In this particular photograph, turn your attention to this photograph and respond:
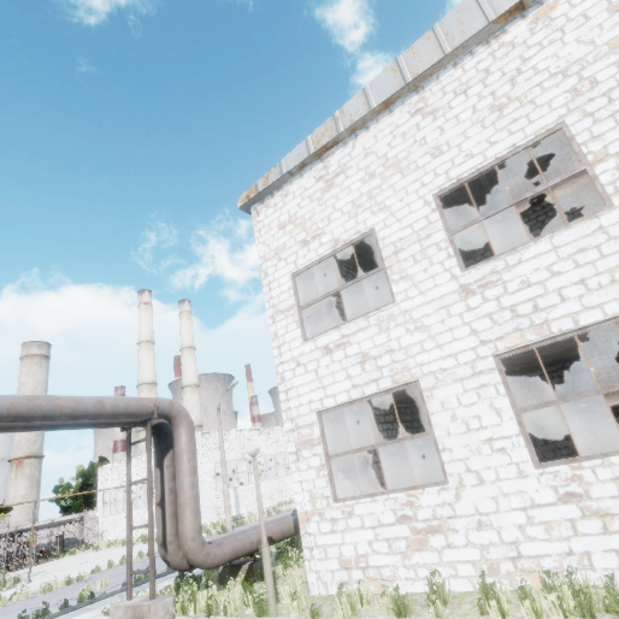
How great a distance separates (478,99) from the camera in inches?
340

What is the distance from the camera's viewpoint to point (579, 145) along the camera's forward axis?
23.4 feet

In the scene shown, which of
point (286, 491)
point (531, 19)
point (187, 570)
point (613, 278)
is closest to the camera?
point (613, 278)

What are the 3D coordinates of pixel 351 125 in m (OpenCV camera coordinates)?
(1.18, -5.08, 10.59)

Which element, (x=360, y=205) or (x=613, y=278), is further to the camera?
(x=360, y=205)

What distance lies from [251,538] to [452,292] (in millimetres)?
9325

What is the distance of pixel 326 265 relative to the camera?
15141mm

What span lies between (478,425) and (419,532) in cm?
249

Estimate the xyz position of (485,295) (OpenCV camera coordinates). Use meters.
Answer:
(3.64, -0.29, 7.68)

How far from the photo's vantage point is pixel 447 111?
29.8ft

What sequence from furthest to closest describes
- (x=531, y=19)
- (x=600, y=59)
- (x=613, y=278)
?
(x=531, y=19) → (x=600, y=59) → (x=613, y=278)

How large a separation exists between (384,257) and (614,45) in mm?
6017

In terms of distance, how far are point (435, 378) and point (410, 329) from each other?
1235 mm

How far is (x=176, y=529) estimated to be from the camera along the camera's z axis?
1110 centimetres

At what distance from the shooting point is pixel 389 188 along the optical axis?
970 cm

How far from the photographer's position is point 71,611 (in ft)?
43.6

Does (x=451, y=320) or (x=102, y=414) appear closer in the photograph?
(x=451, y=320)

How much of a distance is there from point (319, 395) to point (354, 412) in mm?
3354

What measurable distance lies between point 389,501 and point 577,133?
836 cm

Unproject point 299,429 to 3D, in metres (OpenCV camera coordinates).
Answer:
(-0.23, 3.09, 9.97)

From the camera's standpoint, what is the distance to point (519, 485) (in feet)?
21.9

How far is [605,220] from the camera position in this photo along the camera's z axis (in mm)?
6625

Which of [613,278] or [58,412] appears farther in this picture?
[58,412]
